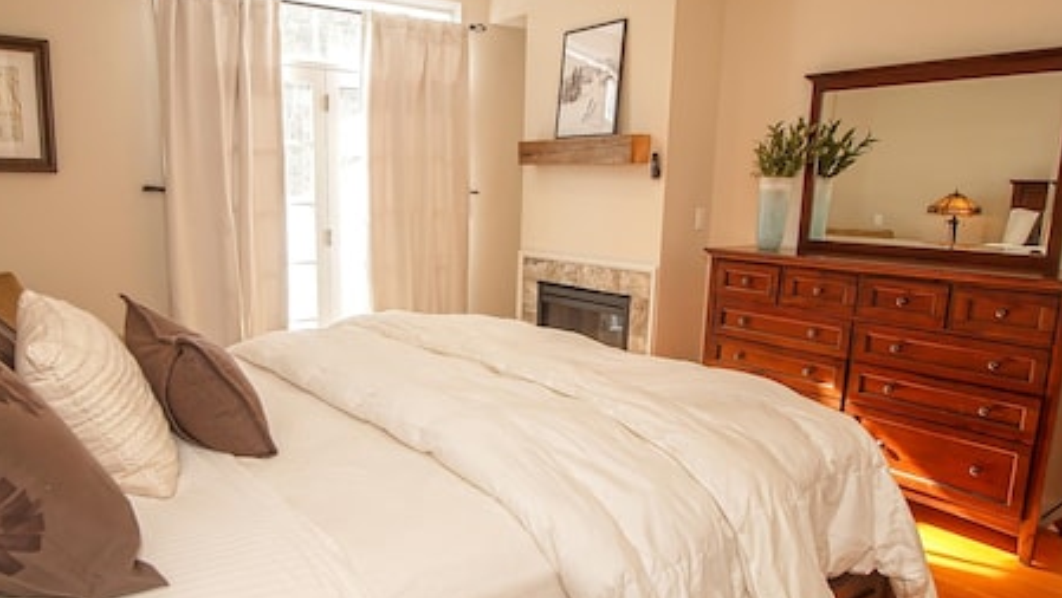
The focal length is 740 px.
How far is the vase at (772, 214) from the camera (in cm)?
354.1
